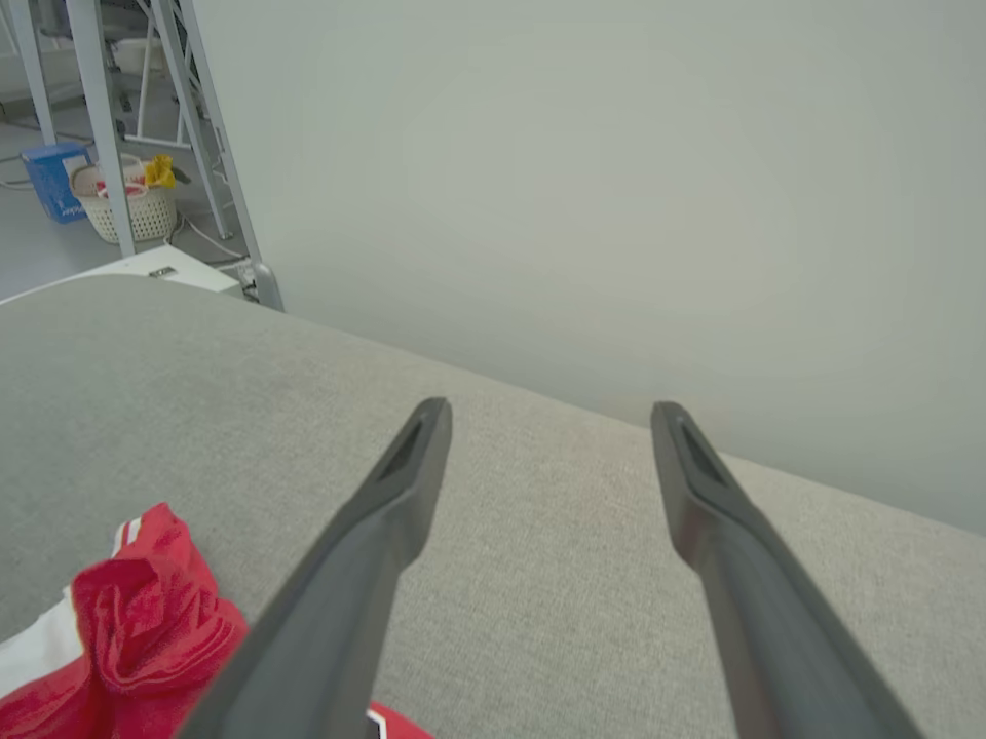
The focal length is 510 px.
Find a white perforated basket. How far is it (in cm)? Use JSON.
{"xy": [152, 208], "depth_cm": 136.2}
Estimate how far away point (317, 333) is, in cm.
52.6
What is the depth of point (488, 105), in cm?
52.4
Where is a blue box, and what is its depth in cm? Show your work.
Pixel: (52, 162)
Edges: (51, 144), (76, 218)
Size in pixels = sqrt((76 - 51)**2 + (218 - 144)**2) = 78 px
Actual size ~ 21.8 cm
Distance from the camera = focal length * actual size / size in pixels = 510 * 21.8 / 78 = 142.5 cm
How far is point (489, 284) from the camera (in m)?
0.65
